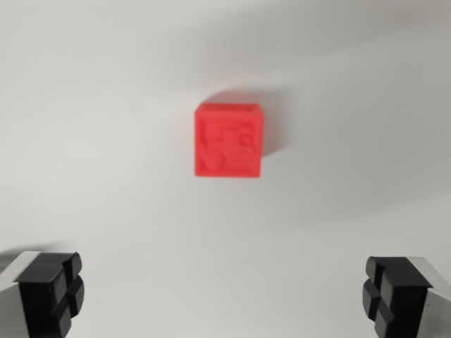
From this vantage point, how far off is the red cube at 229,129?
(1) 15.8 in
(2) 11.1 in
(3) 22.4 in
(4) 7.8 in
(2) 11.1 in
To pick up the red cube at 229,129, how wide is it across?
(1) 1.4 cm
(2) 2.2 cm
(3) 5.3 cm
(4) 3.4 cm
(3) 5.3 cm
